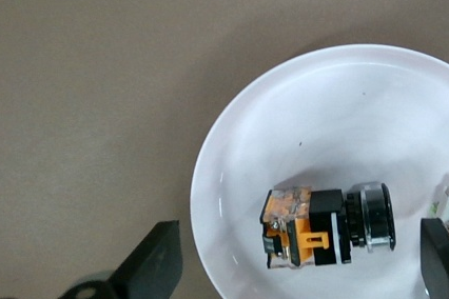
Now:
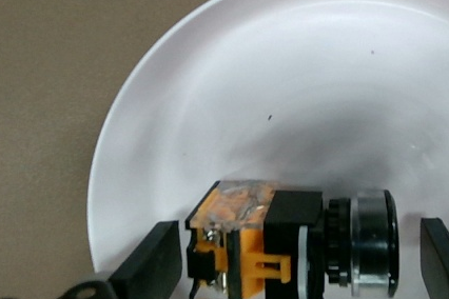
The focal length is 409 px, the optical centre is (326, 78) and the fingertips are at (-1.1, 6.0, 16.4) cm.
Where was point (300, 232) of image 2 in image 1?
[332, 216]
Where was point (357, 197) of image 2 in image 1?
[364, 190]
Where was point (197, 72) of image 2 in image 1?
[249, 121]
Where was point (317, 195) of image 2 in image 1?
[338, 191]
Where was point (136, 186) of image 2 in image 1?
[217, 201]
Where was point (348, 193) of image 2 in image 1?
[358, 187]
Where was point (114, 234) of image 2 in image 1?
[207, 232]
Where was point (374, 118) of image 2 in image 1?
[370, 136]
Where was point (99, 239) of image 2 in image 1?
[199, 237]
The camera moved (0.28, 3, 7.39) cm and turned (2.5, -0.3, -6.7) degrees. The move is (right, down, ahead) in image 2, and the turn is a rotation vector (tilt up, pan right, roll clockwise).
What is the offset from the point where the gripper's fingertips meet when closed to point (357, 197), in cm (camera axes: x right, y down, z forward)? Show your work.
Same point in image 1: (364, 190)
Lens distortion: small
With the camera's turn undone = (364, 190) rotated by (-2.5, 0.3, 6.7) degrees = (352, 213)
Shift in y = 213 - 197 = 16 px
Pixels from centre = 213 - 78 = 135 px
Depth = (focal length * move down - pixels from centre * move ahead) / shift = (409 * 3 - 135 * 7.39) / 16 = (1227 - 997.65) / 16 = 229.35 / 16 = 14.3 cm
Right of the camera = (x - centre x) * depth / focal length = (357 - 326) * 14.3 / 409 = 1.1 cm
Down from the camera = (y - centre y) * depth / focal length = (197 - 78) * 14.3 / 409 = 4.2 cm
From the fingertips = (right, down, depth) - fingertips = (1.1, 4.2, 14.3) - (-1.1, 6.0, 16.4) = (2.2, -1.8, -2.1) cm
Between the fingers? no
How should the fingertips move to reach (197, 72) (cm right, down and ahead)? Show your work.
Same point in image 1: (249, 121)
Lens distortion: small
With the camera's turn undone = (249, 121) rotated by (-2.5, 0.3, 6.7) degrees = (245, 130)
Shift in y = 130 - 72 = 58 px
Pixels from centre = 130 - 78 = 52 px
Depth = (focal length * move down - pixels from centre * move ahead) / shift = (409 * 3 - 52 * 7.39) / 58 = (1227 - 384.28) / 58 = 842.72 / 58 = 14.5 cm
Right of the camera = (x - centre x) * depth / focal length = (197 - 326) * 14.5 / 409 = -4.6 cm
Down from the camera = (y - centre y) * depth / focal length = (72 - 78) * 14.5 / 409 = -0.2 cm
From the fingertips = (right, down, depth) - fingertips = (-4.6, -0.2, 14.5) - (-1.1, 6.0, 16.4) = (-3.5, -6.2, -1.9) cm
Between the fingers? no
